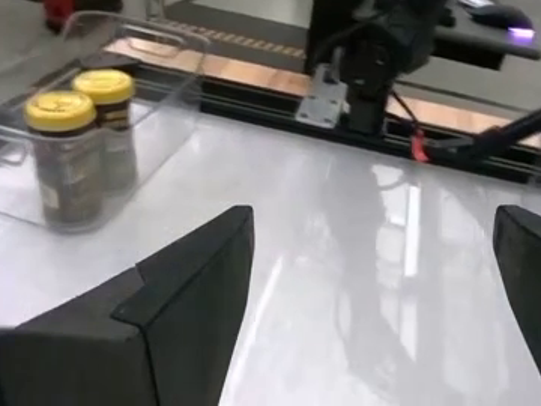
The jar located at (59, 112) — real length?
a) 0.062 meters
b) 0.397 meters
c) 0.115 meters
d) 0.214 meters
c
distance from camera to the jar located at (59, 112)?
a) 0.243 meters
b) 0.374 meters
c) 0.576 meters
b
